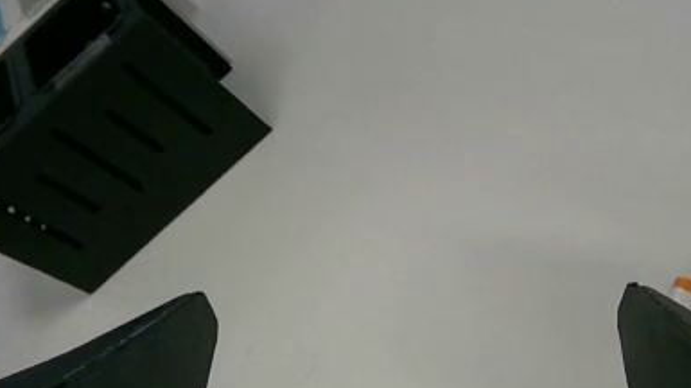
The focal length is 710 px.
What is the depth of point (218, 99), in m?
0.484
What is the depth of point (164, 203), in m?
0.512
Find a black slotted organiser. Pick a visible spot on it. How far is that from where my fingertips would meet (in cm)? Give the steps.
Where the fingertips would meet: at (414, 307), depth ≈ 14.9 cm
Black slotted organiser: at (79, 146), depth ≈ 45.4 cm
Forward = object depth − fingertip depth = 45.4 − 14.9 = 30.5 cm
Right of the fingertips ≈ -22.7 cm
Down from the fingertips ≈ -6.3 cm
Distance = √(forward² + right² + down²) = √(30.5² + (-22.7)² + (-6.3)²) = 38.5 cm
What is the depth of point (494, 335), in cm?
35.9
